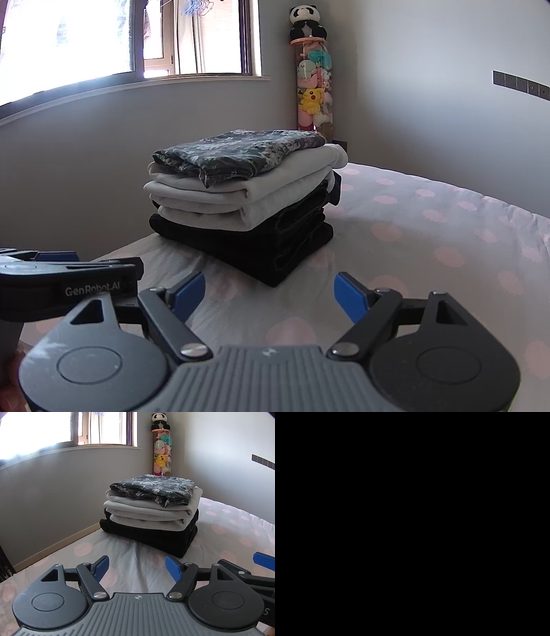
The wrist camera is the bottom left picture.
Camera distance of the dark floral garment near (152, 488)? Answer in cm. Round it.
33

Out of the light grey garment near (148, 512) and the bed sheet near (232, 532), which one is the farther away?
bed sheet

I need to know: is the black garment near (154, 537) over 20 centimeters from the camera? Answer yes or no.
Yes

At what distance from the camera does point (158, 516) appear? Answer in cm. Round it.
32

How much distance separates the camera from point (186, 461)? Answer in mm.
1622

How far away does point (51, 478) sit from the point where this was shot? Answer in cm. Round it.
81

